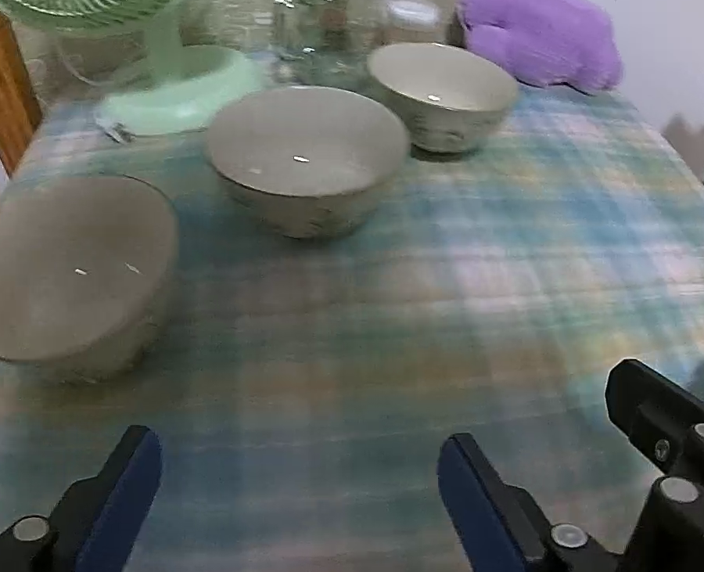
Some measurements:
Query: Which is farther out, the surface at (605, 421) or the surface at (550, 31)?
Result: surface at (550, 31)
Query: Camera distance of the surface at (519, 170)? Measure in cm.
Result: 39.6
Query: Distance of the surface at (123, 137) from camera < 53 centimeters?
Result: Yes
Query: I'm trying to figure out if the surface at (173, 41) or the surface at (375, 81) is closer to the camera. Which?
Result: surface at (375, 81)
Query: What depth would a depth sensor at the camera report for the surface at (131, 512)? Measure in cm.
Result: 8.3
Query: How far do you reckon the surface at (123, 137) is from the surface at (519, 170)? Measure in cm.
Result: 35.6
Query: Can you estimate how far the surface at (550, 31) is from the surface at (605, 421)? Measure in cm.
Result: 44.1
